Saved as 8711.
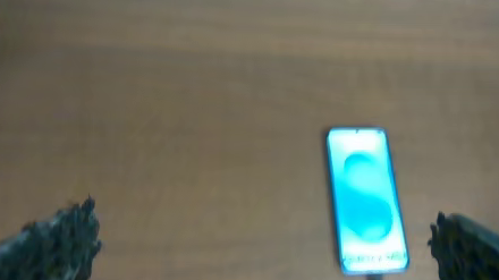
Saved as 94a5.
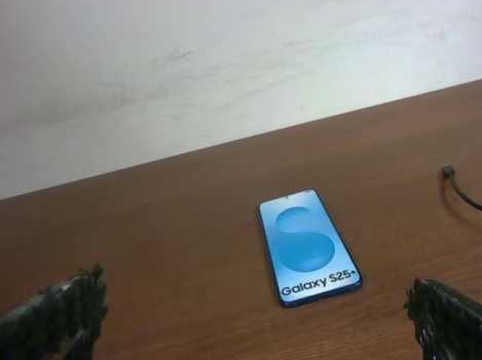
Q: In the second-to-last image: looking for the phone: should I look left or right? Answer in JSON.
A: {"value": "right"}
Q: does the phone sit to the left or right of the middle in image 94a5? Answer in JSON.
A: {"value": "right"}
